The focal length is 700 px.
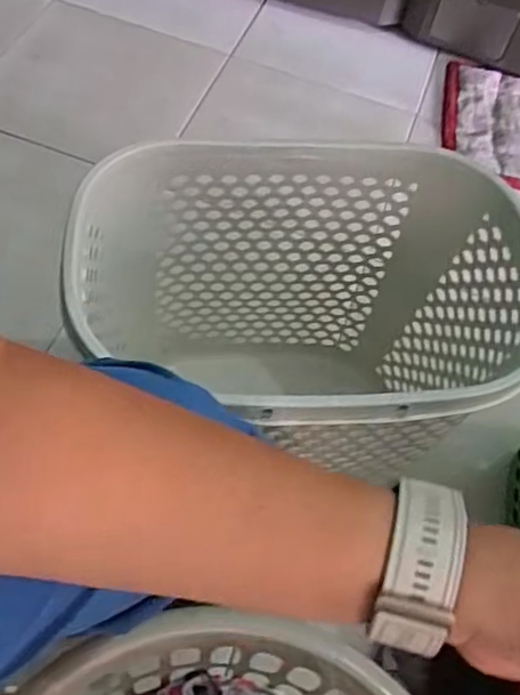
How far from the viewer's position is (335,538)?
0.887ft

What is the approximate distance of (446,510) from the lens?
280mm

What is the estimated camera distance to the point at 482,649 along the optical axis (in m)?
0.272

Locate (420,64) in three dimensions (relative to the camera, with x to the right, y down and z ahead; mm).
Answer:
(336, -593, 1458)

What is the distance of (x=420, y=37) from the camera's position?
1.505 metres

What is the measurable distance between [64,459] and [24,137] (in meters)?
1.104

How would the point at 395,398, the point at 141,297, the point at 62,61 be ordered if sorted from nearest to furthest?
the point at 395,398 → the point at 141,297 → the point at 62,61

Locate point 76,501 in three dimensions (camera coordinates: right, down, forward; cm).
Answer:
(-7.2, 6.1, 27.5)

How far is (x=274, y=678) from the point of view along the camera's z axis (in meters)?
0.588

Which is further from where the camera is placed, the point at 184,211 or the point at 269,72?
the point at 269,72

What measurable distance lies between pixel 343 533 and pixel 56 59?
4.601 feet

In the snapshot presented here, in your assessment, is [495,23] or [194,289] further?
[495,23]

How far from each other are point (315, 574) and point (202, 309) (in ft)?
2.276

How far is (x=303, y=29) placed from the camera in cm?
148.4

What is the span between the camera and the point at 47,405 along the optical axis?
0.285 meters

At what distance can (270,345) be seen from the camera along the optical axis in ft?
3.368

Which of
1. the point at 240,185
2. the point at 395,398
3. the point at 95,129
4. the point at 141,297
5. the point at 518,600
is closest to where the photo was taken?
the point at 518,600

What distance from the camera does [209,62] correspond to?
1440 mm

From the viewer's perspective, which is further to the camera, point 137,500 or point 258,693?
point 258,693

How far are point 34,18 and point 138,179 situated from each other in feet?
3.071

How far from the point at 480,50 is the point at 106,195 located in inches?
42.82

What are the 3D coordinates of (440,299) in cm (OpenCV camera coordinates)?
(21.9, -5.8, 84.5)

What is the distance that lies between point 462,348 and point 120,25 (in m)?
1.067
